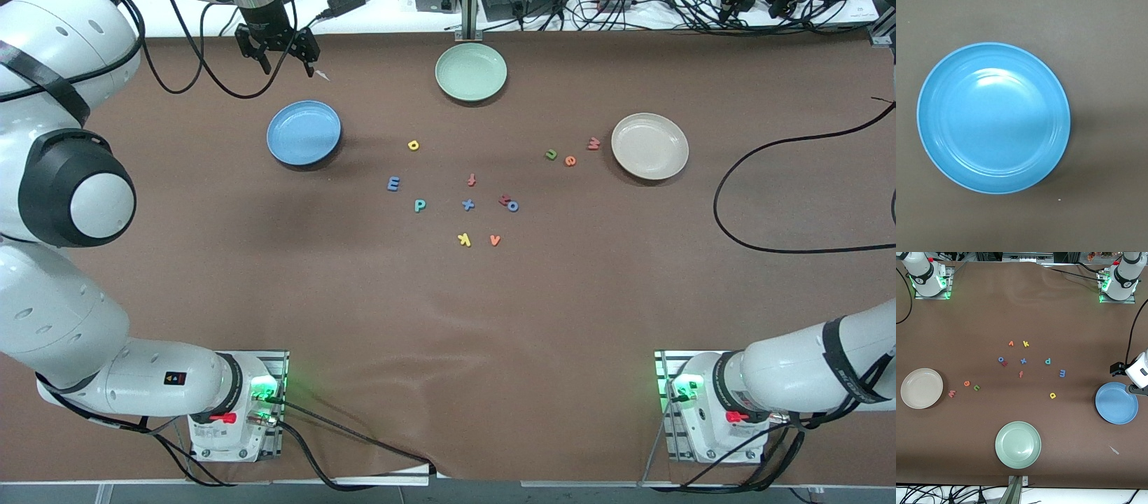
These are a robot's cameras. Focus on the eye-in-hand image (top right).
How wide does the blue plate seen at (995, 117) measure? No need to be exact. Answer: I'd say 20 cm.
